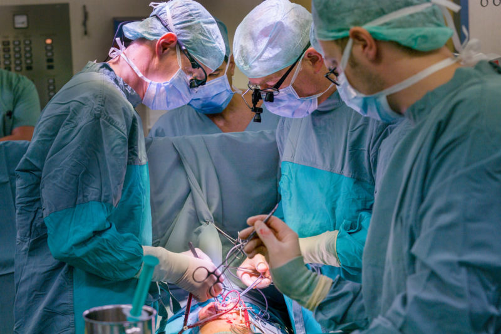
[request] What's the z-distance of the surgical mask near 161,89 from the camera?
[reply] 1.59 meters
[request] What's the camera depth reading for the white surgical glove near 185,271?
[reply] 1.50 meters
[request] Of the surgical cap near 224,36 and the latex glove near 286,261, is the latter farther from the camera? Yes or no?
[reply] No
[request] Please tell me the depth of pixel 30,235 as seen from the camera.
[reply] 1.41 meters
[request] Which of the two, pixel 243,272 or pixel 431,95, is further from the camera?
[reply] Pixel 243,272
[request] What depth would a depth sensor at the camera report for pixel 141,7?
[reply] 2.22 meters
